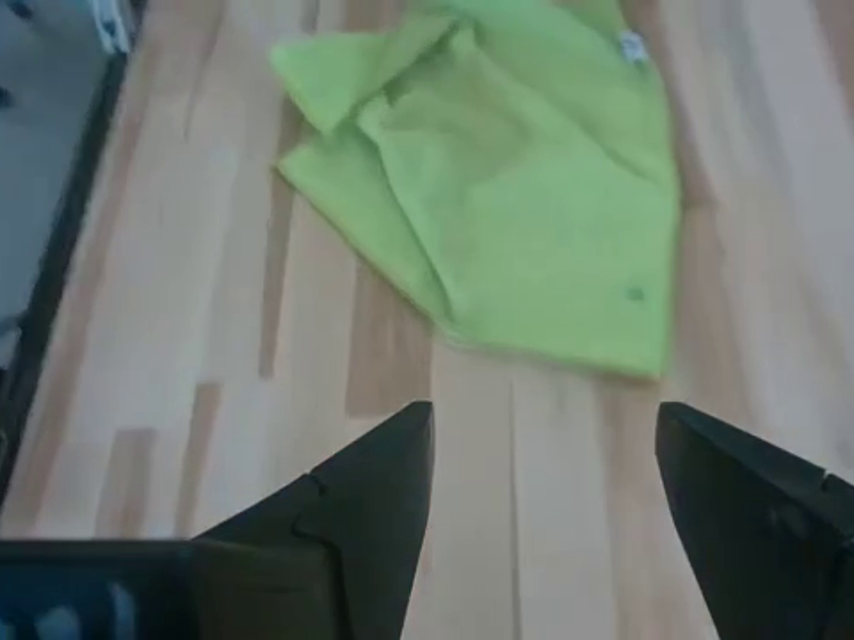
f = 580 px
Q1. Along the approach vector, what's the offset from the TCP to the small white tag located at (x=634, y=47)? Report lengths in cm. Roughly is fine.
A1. 33cm

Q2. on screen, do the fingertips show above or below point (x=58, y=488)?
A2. above

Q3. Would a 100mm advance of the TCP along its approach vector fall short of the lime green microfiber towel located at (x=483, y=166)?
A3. yes

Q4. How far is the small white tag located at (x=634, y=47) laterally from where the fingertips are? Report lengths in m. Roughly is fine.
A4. 0.08m right

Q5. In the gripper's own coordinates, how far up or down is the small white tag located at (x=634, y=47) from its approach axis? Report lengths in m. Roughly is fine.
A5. 0.09m up

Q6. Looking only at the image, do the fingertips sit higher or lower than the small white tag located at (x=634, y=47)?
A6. lower

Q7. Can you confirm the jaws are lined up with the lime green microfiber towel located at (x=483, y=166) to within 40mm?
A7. yes

